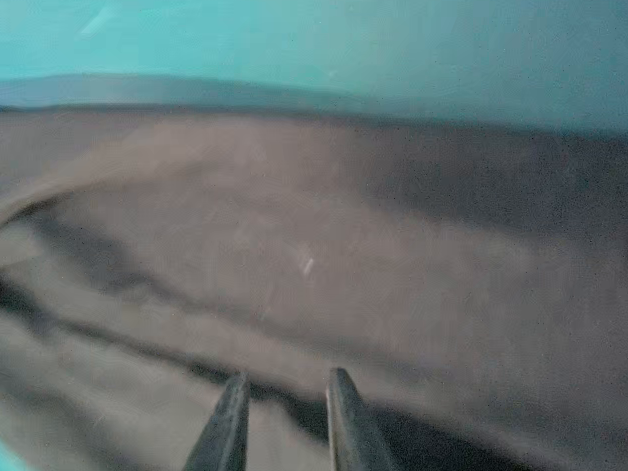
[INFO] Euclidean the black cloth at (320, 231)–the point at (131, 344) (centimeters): 13
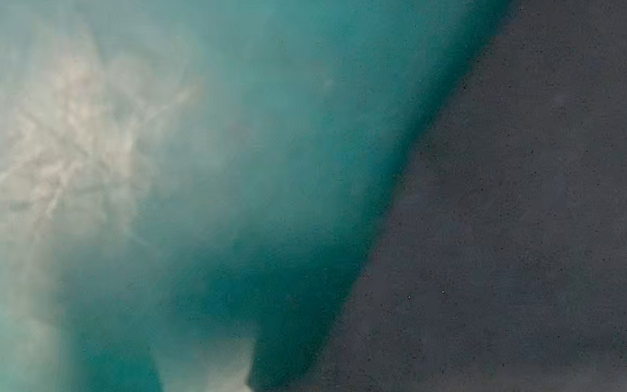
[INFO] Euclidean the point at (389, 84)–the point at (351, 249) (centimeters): 3
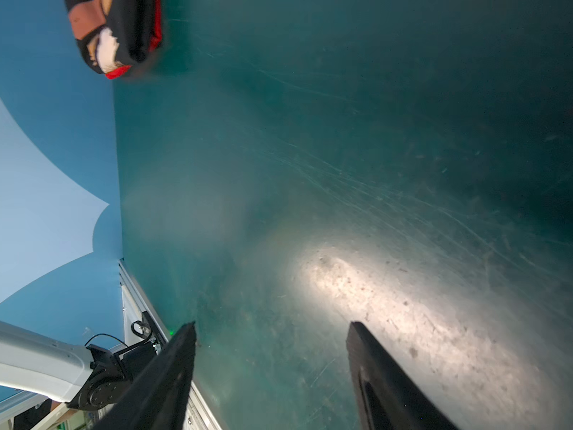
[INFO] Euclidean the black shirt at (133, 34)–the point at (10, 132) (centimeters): 39
